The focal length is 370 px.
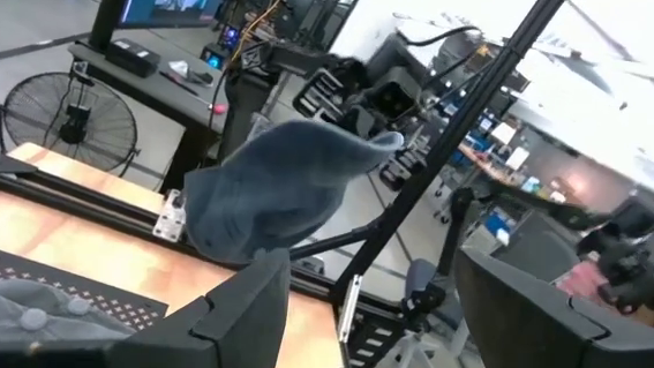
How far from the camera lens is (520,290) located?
0.075 m

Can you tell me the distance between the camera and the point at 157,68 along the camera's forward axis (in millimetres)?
1162

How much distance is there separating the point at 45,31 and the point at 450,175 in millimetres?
4858

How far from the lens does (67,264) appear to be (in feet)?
2.019

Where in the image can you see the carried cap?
[271,192]

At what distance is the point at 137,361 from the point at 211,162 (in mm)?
1136

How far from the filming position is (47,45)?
325.8cm

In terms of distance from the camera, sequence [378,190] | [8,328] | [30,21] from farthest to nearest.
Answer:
[378,190], [30,21], [8,328]

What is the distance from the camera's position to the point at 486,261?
92 mm

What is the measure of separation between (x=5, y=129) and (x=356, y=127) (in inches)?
85.69

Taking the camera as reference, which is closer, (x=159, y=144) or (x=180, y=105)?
(x=180, y=105)

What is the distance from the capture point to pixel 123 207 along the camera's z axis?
30.88 inches

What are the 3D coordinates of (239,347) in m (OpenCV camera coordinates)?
(-0.016, 0.030, 0.067)

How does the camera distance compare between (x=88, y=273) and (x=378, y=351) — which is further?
(x=378, y=351)

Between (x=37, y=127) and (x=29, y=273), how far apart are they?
1.785 m

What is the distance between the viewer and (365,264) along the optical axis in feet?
2.858

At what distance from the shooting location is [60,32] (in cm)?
361.2

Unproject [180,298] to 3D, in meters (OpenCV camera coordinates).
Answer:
(-0.270, 0.211, 0.687)
